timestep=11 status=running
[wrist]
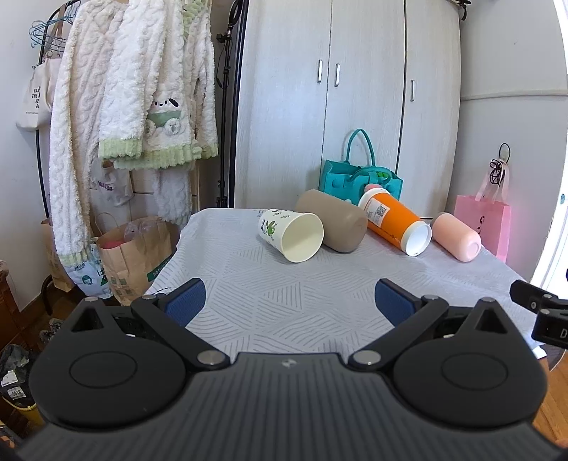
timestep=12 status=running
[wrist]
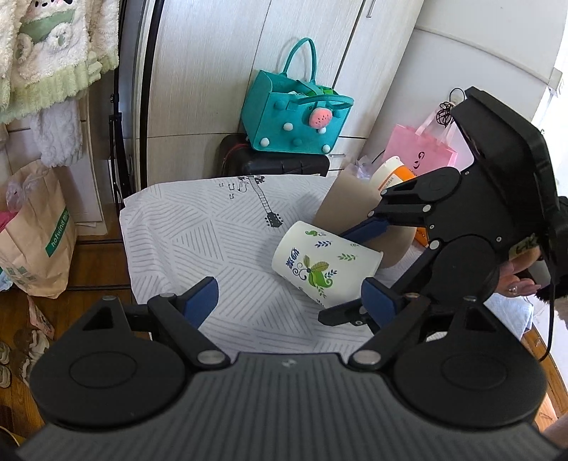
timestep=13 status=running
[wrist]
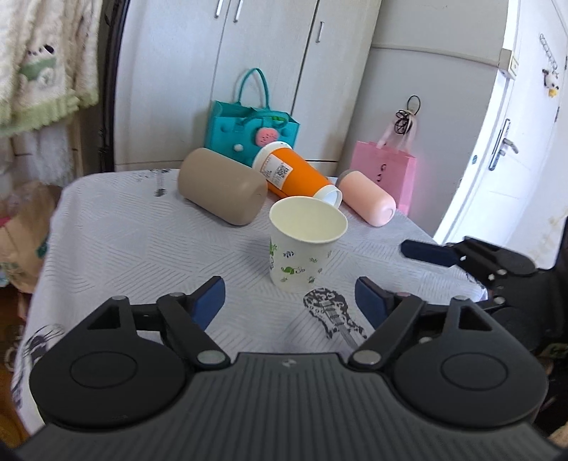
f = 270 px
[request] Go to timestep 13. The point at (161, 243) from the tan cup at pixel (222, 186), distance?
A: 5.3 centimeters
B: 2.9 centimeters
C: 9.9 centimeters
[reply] C
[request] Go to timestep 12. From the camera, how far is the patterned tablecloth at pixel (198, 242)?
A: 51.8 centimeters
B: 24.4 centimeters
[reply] B
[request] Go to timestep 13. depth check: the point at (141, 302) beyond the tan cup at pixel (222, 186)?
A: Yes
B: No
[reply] B
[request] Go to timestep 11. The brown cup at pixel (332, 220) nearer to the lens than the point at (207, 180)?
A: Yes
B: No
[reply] A
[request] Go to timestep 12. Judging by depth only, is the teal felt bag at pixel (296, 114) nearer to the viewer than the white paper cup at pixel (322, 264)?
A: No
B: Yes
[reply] A
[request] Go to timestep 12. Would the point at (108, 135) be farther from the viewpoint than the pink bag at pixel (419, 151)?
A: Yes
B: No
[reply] B
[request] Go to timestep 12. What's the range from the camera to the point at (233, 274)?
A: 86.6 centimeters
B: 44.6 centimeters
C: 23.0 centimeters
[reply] C
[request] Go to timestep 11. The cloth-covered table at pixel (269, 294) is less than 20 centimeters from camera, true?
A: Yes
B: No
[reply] B
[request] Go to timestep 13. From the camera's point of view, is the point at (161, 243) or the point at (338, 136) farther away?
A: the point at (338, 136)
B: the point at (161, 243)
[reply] A
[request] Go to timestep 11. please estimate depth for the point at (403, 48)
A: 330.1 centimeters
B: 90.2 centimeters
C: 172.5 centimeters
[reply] B
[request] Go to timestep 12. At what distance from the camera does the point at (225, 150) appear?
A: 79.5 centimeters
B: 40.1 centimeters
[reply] A
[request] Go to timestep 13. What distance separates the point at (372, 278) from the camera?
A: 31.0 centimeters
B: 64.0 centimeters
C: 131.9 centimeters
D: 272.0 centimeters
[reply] A
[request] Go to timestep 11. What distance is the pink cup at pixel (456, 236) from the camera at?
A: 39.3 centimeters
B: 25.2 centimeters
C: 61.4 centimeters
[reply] A
